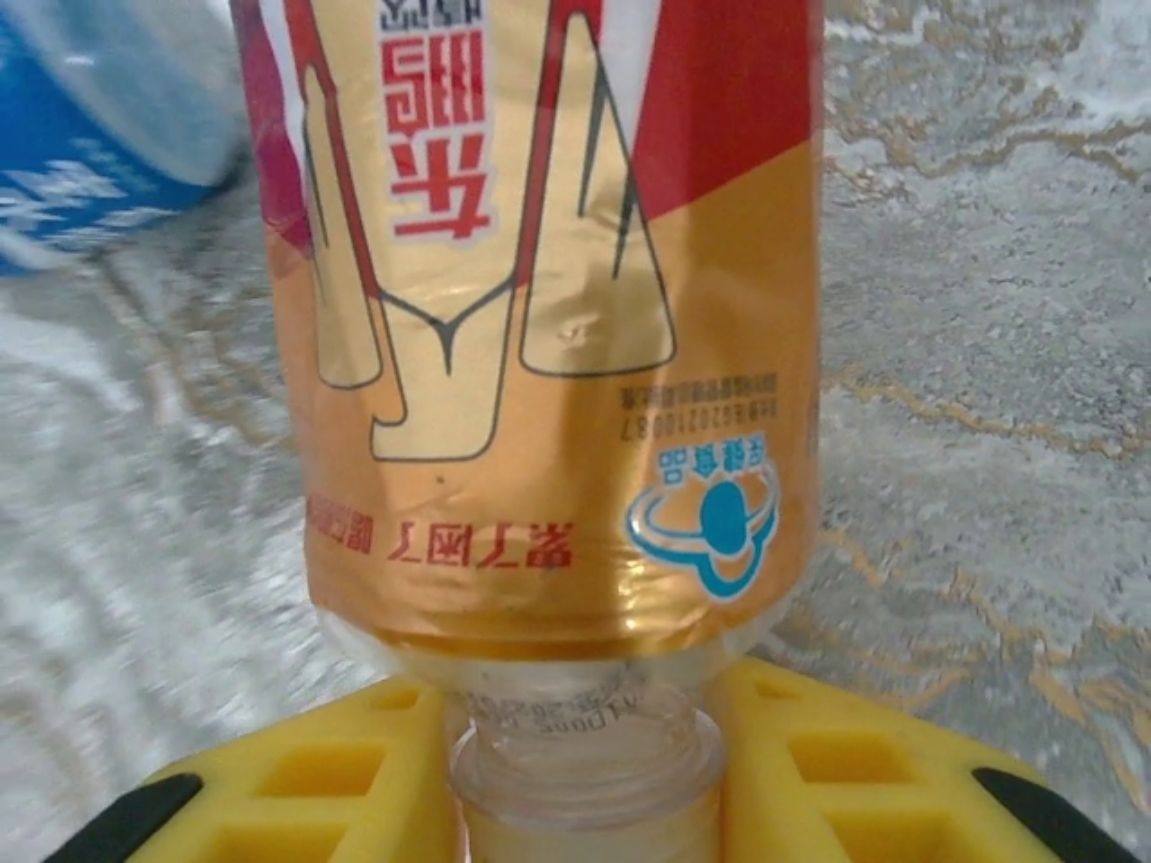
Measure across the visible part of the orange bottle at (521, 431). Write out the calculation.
Actual span ~ 5.9 cm
Edges: (297, 431), (815, 431)
Span in the image = 815 - 297 = 518 px
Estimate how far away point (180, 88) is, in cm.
12.5
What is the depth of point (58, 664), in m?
0.142
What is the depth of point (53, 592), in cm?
14.5
